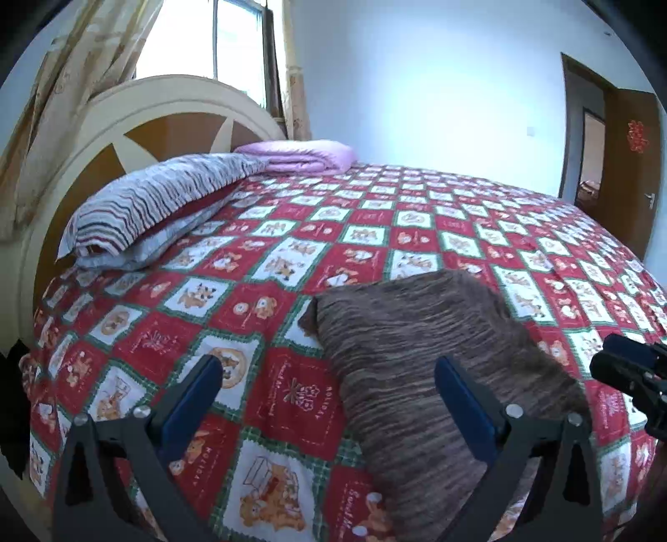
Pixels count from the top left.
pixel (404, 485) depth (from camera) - 4 in
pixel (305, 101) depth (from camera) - 58 in
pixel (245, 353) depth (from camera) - 9 in
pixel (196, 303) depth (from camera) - 12 in
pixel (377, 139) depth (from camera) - 76 in
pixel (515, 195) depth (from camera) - 34 in
